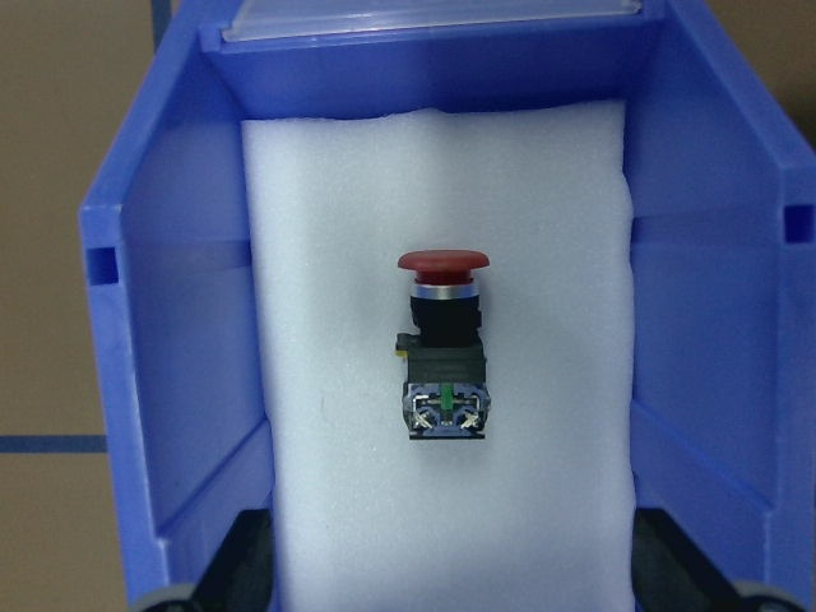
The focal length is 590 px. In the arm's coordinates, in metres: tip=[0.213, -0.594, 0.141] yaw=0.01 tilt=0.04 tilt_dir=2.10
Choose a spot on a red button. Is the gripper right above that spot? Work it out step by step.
Red button: at (443, 371)
Spot straight below the gripper: (447, 429)
Offset right in the picture ~ -0.001 m
Offset up in the picture ~ 0.025 m
Picture right, in the arm's axes = (cos(yaw), sin(yaw)) = (cos(0.01), sin(0.01)) = (1.000, 0.010)
Picture up, in the arm's axes = (-sin(yaw), cos(yaw)) = (-0.010, 1.000)
Move = offset right * picture right + offset up * picture up = -0.001 * (1.000, 0.010) + 0.025 * (-0.010, 1.000) = (-0.001, 0.025) m
Goal = tip + move = (0.213, -0.594) + (-0.001, 0.025) = (0.212, -0.569) m
Length of the move = sqrt((-0.001)**2 + 0.025**2) = 0.025 m
Lined up (within 0.02 m)? 0.025 >= 0.02, so no
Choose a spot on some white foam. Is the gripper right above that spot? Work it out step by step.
White foam: at (318, 254)
Spot straight below the gripper: (447, 429)
Offset right in the picture ~ -0.056 m
Offset up in the picture ~ 0.076 m
Picture right, in the arm's axes = (cos(yaw), sin(yaw)) = (cos(0.01), sin(0.01)) = (1.000, 0.010)
Picture up, in the arm's axes = (-sin(yaw), cos(yaw)) = (-0.010, 1.000)
Move = offset right * picture right + offset up * picture up = -0.056 * (1.000, 0.010) + 0.076 * (-0.010, 1.000) = (-0.057, 0.075) m
Goal = tip + move = (0.213, -0.594) + (-0.057, 0.075) = (0.156, -0.519) m
Length of the move = sqrt((-0.057)**2 + 0.075**2) = 0.094 m
Lined up (within 0.02 m)? 0.094 >= 0.02, so no
